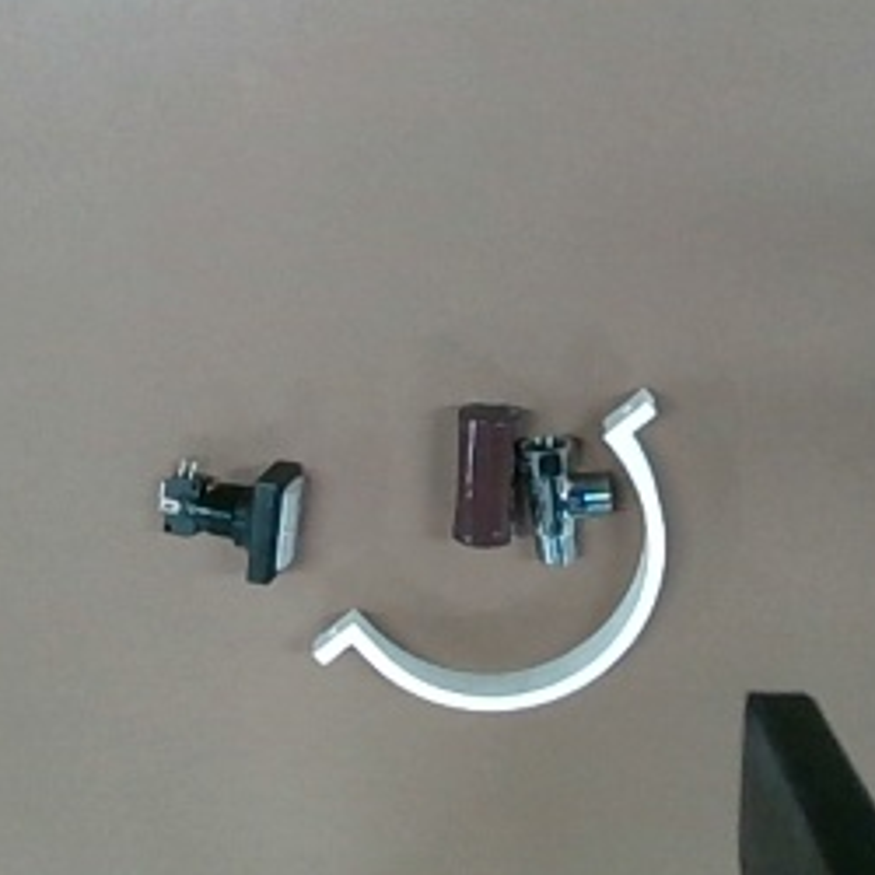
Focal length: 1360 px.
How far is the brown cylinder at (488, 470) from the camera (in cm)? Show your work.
True size ≈ 6.6 cm
Edge pixels: (484, 547), (492, 404)
Size in the image = sqrt((492 - 484)^2 + (547 - 404)^2) = 143 px
Depth = focal length * true size / size in the image = 1360 * 6.6 / 143 = 62.8 cm
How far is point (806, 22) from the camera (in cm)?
60.1
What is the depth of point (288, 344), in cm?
63.6
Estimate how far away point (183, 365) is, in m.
0.640
